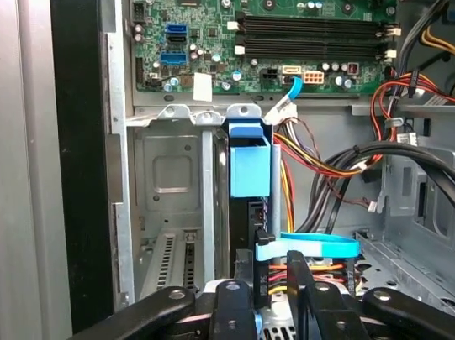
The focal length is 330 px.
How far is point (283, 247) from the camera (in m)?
0.178
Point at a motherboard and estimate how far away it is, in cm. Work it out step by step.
Location: (249, 12)
Opposite edges: (132, 15), (394, 15)
Apparent span = 394 − 132 = 262 px
Real span ≈ 24.4 cm
Distance = focal length × real span ÷ apparent span = 330 × 24.4 ÷ 262 = 30.7 cm
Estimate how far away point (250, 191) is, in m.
0.174
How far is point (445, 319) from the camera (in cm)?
9.1
